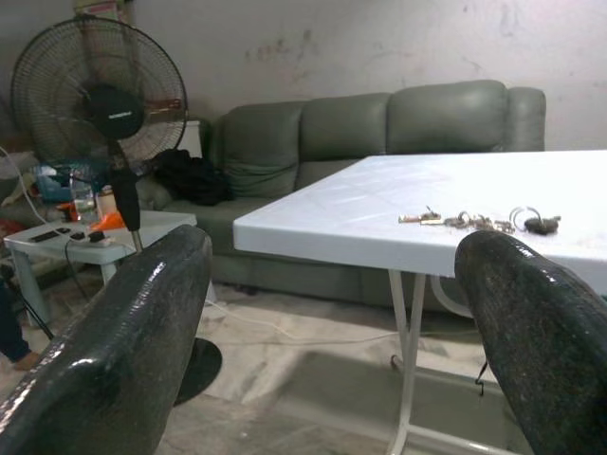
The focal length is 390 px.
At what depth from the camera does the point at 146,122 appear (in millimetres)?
1041

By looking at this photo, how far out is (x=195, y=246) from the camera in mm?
87

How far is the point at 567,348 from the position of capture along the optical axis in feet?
0.20

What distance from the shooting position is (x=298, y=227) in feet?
1.77

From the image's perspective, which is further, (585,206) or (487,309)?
(585,206)

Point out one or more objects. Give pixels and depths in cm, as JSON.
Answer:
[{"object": "standing fan", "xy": [104, 104], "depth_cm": 92.9}, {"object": "keys", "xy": [479, 221], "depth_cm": 49.4}]

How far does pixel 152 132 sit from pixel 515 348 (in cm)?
111.7

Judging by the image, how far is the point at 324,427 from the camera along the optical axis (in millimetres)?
1043

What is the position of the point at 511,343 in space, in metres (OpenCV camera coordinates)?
(0.041, 0.024, 0.076)

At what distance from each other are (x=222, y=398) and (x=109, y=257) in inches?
23.49

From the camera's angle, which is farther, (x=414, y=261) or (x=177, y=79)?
(x=177, y=79)

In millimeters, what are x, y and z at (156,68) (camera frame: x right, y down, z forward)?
(-379, -404, 991)

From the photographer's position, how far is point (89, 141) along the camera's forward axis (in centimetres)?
96.3

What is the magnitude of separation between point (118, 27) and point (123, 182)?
0.39 metres

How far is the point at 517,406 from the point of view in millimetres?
76

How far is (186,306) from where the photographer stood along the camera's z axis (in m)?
0.08

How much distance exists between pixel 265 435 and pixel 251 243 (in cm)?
72.1

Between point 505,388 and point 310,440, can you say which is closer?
point 505,388
